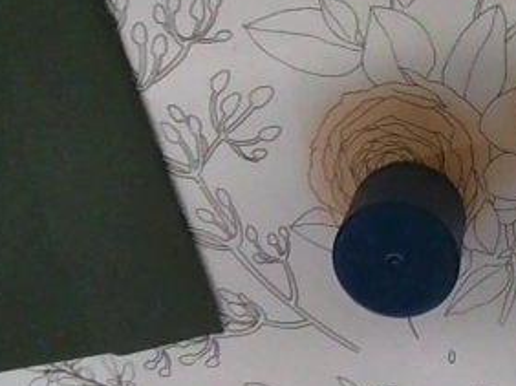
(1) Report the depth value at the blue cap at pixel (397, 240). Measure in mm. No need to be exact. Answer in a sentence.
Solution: The camera is 135 millimeters from the blue cap at pixel (397, 240).
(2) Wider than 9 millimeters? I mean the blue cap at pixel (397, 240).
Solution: yep
